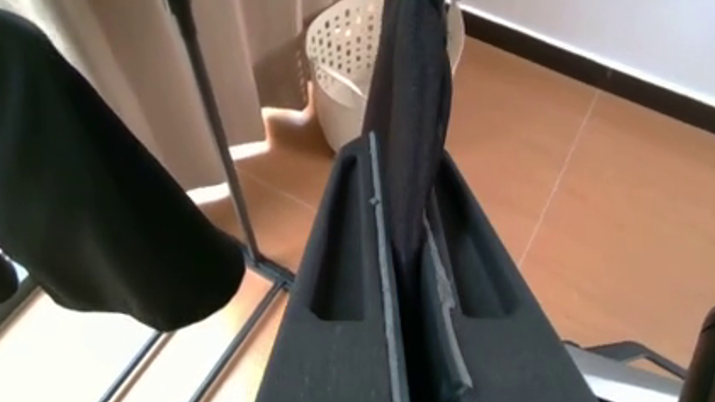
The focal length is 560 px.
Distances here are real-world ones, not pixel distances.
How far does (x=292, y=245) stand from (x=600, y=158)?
2.831ft

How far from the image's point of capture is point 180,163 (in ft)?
4.150

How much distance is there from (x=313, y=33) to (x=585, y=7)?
788 millimetres

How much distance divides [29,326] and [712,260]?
1650 millimetres

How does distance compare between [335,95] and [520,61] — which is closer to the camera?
[335,95]

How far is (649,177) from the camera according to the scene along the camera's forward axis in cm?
146.7

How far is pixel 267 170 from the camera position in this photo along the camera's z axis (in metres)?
1.526

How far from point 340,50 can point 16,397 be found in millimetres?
1131

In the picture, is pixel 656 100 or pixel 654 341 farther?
pixel 656 100

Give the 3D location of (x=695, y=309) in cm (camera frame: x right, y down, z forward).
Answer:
(77.2, 24.7, 127.3)

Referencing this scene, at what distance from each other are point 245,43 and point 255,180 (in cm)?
42.1

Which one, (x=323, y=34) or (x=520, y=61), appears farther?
(x=520, y=61)

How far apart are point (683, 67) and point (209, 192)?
1.309 metres

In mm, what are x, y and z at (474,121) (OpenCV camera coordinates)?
(340, -234, 1599)

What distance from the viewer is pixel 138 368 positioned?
1257mm

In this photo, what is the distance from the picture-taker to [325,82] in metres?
1.256

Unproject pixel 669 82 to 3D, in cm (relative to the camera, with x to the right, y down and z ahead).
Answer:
(87.9, -33.6, 154.0)

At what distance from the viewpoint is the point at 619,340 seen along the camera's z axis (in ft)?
4.072

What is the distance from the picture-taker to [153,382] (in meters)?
1.242

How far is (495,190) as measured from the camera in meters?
1.459

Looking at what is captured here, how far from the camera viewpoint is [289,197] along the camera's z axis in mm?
1473
